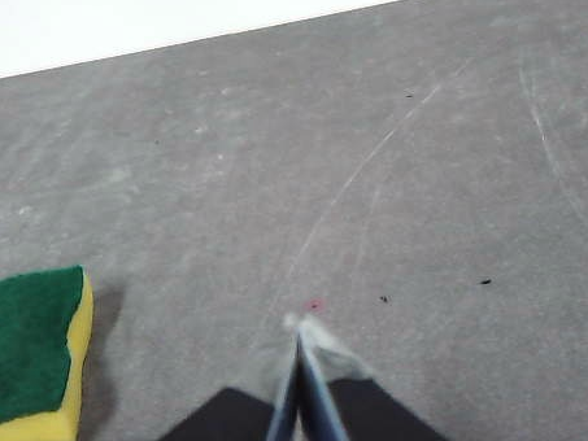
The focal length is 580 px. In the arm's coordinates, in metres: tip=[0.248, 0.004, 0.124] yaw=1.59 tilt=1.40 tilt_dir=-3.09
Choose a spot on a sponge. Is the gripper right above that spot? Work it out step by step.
Sponge: at (9, 366)
Spot straight below the gripper: below the image
Offset right in the image ~ -0.145 m
Offset up in the image ~ 0.092 m
Image right, in the arm's axes = (cos(yaw), sin(yaw)) = (cos(1.59), sin(1.59)) = (-0.019, 1.000)
Image up, in the arm's axes = (-sin(yaw), cos(yaw)) = (-1.000, -0.019)
Move = offset right * image right + offset up * image up = -0.145 * (-0.019, 1.000) + 0.092 * (-1.000, -0.019) = (-0.089, -0.147) m
New position = tip + move = (0.248, 0.004) + (-0.089, -0.147) = (0.159, -0.143) m
Length of the move = sqrt((-0.089)**2 + (-0.147)**2) = 0.172 m
Lined up (within 0.02 m)? 0.172 >= 0.02, so no
